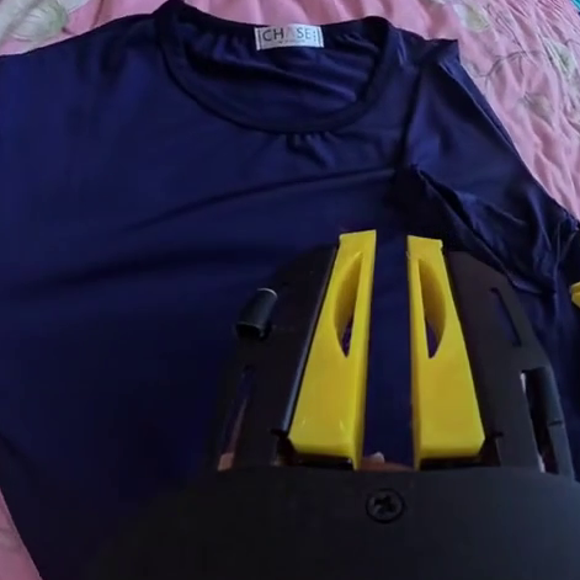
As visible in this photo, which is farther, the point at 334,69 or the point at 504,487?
the point at 334,69

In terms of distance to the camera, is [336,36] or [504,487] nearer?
[504,487]

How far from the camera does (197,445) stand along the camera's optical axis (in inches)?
7.01

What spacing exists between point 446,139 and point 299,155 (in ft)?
0.438

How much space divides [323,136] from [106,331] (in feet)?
0.605

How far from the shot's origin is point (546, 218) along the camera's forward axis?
248 mm

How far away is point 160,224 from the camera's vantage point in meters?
0.197

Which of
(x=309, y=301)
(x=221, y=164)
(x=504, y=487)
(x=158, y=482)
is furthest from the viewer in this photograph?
(x=221, y=164)

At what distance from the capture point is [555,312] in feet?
0.776

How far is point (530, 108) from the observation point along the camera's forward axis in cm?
29.3

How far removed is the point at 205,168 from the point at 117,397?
13.8 centimetres

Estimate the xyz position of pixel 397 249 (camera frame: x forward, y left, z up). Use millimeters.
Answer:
(225, -72, 27)

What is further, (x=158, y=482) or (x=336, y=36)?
(x=336, y=36)

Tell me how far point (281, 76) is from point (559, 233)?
0.278 meters

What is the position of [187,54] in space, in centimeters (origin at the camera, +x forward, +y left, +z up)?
(21.3, 8.4, 16.0)

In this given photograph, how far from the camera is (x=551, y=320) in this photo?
0.235 metres

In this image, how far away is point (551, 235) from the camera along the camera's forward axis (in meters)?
0.246

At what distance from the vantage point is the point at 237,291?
0.200 meters

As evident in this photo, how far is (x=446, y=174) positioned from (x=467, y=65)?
15.5cm

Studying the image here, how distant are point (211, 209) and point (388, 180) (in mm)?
126

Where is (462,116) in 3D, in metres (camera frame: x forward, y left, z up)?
(0.259, -0.150, 0.157)

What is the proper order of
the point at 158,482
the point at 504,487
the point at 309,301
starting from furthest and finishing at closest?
the point at 158,482 → the point at 309,301 → the point at 504,487

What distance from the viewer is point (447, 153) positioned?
0.250 meters
